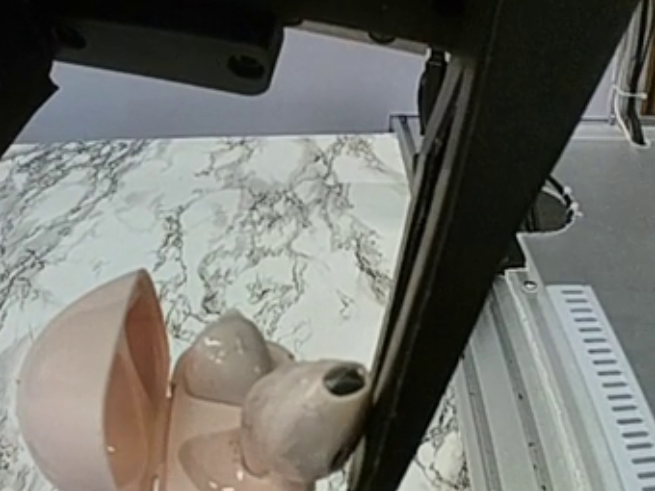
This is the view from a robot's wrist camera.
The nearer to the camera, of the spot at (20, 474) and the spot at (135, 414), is the spot at (135, 414).
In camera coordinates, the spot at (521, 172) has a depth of 7.3 cm.
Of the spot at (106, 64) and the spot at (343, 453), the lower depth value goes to the spot at (343, 453).
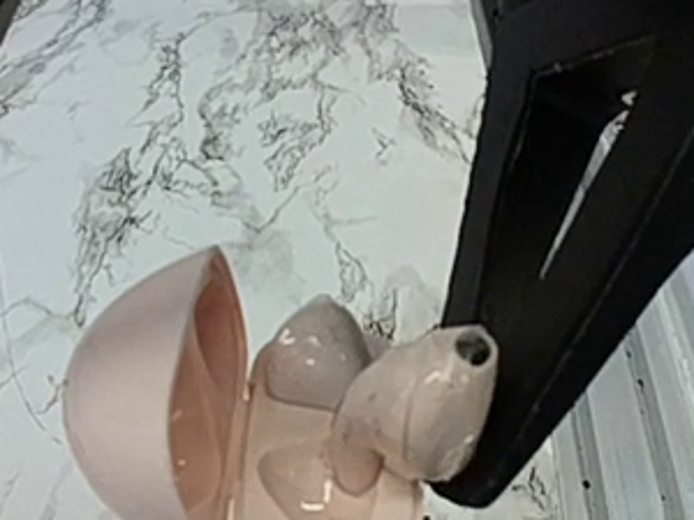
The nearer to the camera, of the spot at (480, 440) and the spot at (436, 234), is the spot at (480, 440).
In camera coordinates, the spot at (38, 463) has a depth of 28.5 cm.
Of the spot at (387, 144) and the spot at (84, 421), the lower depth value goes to the spot at (84, 421).
